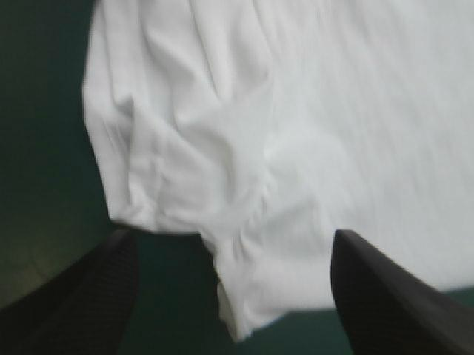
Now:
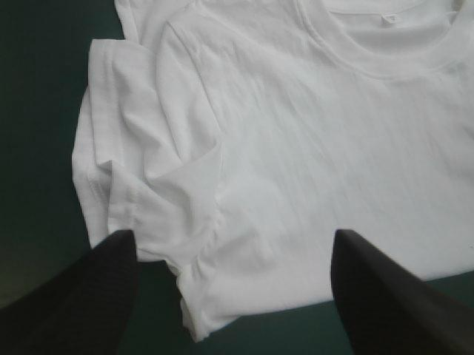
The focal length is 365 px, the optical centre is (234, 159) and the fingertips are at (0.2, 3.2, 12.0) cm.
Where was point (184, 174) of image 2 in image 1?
[225, 119]
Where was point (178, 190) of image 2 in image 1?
[216, 140]
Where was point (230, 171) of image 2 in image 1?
[284, 119]
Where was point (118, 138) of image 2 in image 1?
[141, 67]
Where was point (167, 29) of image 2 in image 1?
out of view
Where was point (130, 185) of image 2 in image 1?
[156, 132]
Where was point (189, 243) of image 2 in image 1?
[230, 212]
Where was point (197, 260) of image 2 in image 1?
[240, 235]
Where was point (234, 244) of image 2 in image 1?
[286, 216]
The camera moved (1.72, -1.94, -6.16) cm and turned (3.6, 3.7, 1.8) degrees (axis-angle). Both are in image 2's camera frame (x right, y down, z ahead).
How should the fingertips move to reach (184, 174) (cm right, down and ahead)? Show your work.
Same point in image 1: (225, 119)
Lens distortion: small
Without the rotation = (225, 119) rotated by (-3.6, -3.7, -1.8) degrees = (201, 143)
Disparity in y = 143 − 174 = -31 px
Pixels from centre = 143 − 159 = -16 px
Depth = (focal length × move down − pixels from centre × move ahead) / disparity = (365 × (-1.94) − (-16) × (-6.16)) / (-31) = (-708.1 − 98.56) / (-31) = -806.66 / (-31) = 26.0 cm
Right of the camera = (x − centre x) × depth / focal length = (184 − 234) × 26.0 / 365 = -3.6 cm
Down from the camera = (y − centre y) × depth / focal length = (174 − 159) × 26.0 / 365 = 1.1 cm
From the fingertips = (right, down, depth) − fingertips = (-3.6, 1.1, 26.0) − (0.2, 3.2, 12.0) = (-3.8, -2.1, 14.0) cm
Between the fingers? no
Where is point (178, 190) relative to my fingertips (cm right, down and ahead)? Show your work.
Same point in image 1: (216, 140)
Lens distortion: small
Without the rotation = (216, 140) rotated by (-3.6, -3.7, -1.8) degrees = (192, 164)
Disparity in y = 164 − 190 = -26 px
Pixels from centre = 164 − 159 = 5 px
Depth = (focal length × move down − pixels from centre × move ahead) / disparity = (365 × (-1.94) − 5 × (-6.16)) / (-26) = (-708.1 − (-30.8)) / (-26) = -677.3 / (-26) = 26.0 cm
Right of the camera = (x − centre x) × depth / focal length = (178 − 234) × 26.0 / 365 = -4.0 cm
Down from the camera = (y − centre y) × depth / focal length = (190 − 159) × 26.0 / 365 = 2.2 cm
From the fingertips = (right, down, depth) − fingertips = (-4.0, 2.2, 26.0) − (0.2, 3.2, 12.0) = (-4.2, -1.0, 14.0) cm
Between the fingers? no
